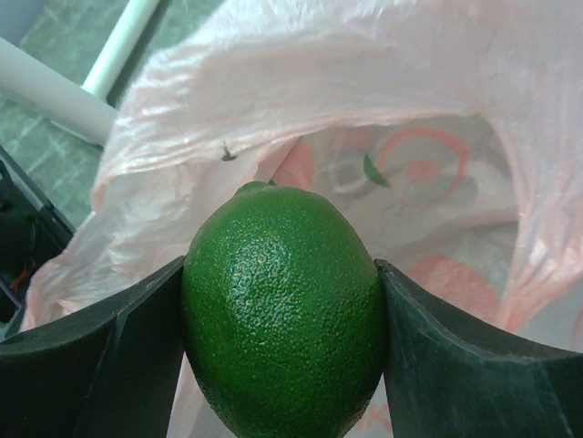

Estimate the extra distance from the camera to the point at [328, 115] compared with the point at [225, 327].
Approximately 42 millimetres
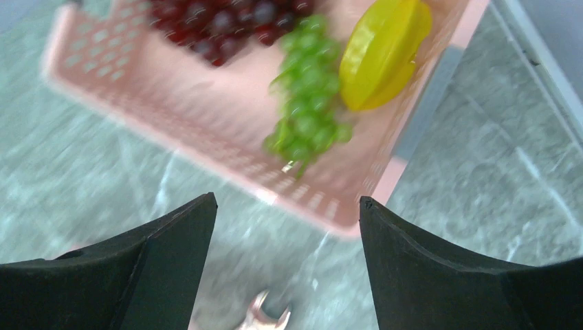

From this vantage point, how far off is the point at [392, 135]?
Approximately 233 millimetres
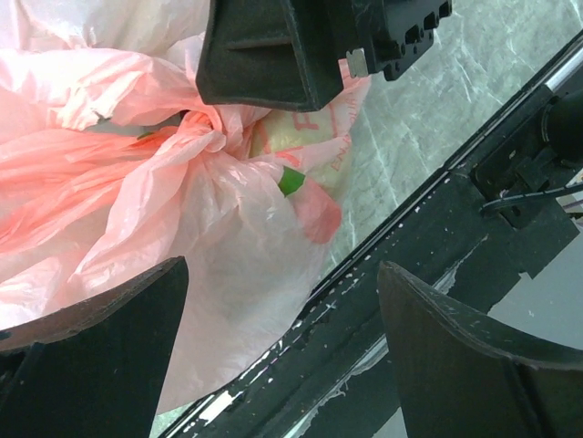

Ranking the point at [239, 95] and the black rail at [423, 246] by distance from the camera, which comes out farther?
The black rail at [423, 246]
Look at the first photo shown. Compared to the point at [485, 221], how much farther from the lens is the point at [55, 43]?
Approximately 254 millimetres
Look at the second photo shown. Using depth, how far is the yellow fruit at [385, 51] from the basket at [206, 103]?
Approximately 181 millimetres
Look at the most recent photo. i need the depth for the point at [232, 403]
Approximately 321 millimetres
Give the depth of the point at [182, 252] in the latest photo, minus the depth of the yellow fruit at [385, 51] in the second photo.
-47 millimetres
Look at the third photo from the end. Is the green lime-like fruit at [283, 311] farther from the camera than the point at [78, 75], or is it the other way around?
The point at [78, 75]
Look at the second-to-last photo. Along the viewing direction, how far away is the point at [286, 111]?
Approximately 246 millimetres
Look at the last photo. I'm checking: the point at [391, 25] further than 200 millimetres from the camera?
No
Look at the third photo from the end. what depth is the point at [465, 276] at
Approximately 264 millimetres
